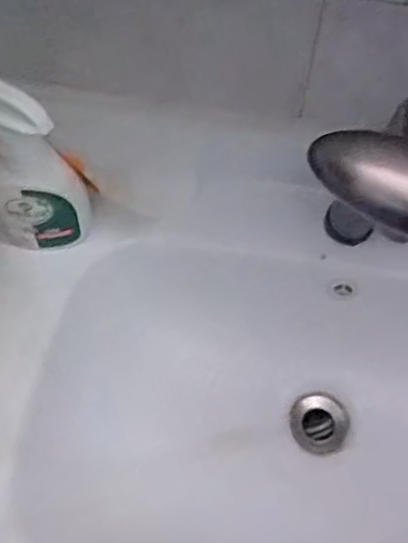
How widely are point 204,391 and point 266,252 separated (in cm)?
16.0

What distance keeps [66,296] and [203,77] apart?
0.814 ft

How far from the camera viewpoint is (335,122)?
65.3 cm

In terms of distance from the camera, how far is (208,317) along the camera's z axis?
74.4 centimetres

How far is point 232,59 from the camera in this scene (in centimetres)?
61.2

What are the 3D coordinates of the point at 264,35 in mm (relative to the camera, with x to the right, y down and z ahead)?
(53, -206, 588)

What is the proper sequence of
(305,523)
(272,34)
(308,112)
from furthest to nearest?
(305,523), (308,112), (272,34)

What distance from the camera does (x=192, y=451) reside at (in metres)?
0.742

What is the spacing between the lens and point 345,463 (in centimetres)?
73.4

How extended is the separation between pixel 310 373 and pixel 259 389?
57 mm

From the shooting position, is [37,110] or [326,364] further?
[326,364]

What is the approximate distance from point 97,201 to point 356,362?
1.032 ft

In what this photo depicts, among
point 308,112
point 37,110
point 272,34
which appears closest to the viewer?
point 37,110

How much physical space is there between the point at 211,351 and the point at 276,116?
258 mm

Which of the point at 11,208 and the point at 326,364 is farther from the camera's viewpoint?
the point at 326,364

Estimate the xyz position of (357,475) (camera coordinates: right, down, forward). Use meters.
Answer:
(0.158, 0.208, 0.730)

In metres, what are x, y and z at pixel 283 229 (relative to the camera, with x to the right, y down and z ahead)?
(0.083, -0.044, 0.719)

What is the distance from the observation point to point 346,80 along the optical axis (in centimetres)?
61.1

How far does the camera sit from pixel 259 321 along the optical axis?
747mm

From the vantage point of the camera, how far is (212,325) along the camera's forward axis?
0.746 meters

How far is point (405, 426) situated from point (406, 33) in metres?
0.392

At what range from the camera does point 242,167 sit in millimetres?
694
